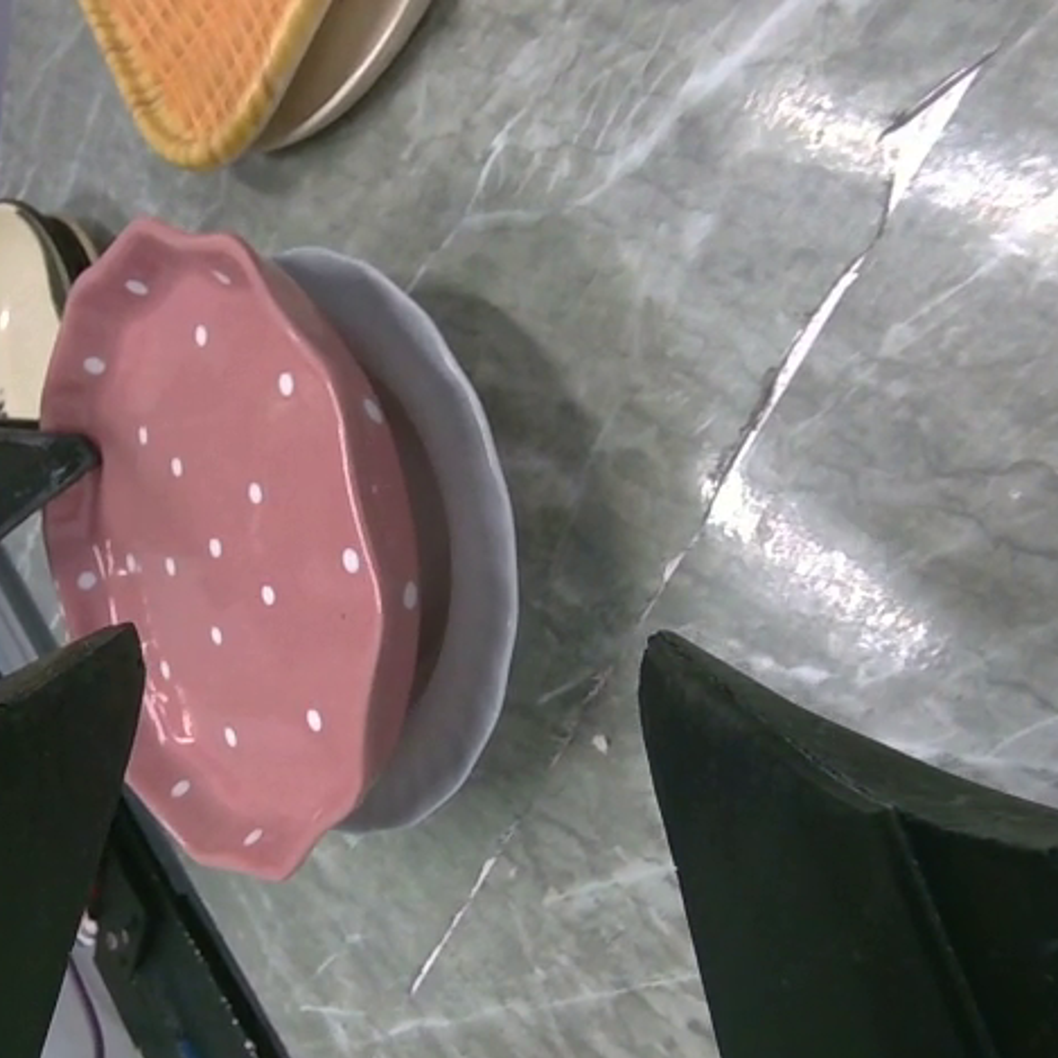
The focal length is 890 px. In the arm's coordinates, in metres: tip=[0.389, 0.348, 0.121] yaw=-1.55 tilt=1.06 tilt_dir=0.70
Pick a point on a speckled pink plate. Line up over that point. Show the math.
Speckled pink plate: pixel (242, 529)
Where the gripper would land: (711, 577)
Gap right in the image: about -0.115 m
Gap up in the image: about 0.006 m
Image right, in the arm's axes = (cos(yaw), sin(yaw)) = (cos(-1.55), sin(-1.55)) = (0.021, -1.000)
Image up, in the arm's axes = (-sin(yaw), cos(yaw)) = (1.000, 0.021)
Move = gap right * image right + gap up * image up = -0.115 * (0.021, -1.000) + 0.006 * (1.000, 0.021) = (0.004, 0.115) m
Goal = tip + move = (0.389, 0.348) + (0.004, 0.115) = (0.393, 0.463) m
Length of the move = sqrt(0.004^2 + 0.115^2) = 0.115 m
Lined up to begin with (within 0.02 m)? 0.115 >= 0.02, so no
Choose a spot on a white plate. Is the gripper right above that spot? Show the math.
White plate: pixel (386, 328)
Where the gripper would land: (711, 577)
Gap right in the image: about -0.076 m
Gap up in the image: about 0.063 m
Image right, in the arm's axes = (cos(yaw), sin(yaw)) = (cos(-1.55), sin(-1.55)) = (0.021, -1.000)
Image up, in the arm's axes = (-sin(yaw), cos(yaw)) = (1.000, 0.021)
Move = gap right * image right + gap up * image up = -0.076 * (0.021, -1.000) + 0.063 * (1.000, 0.021) = (0.061, 0.077) m
Goal = tip + move = (0.389, 0.348) + (0.061, 0.077) = (0.450, 0.425) m
Length of the move = sqrt(0.061^2 + 0.077^2) = 0.098 m
Lined up (within 0.02 m)? 0.098 >= 0.02, so no
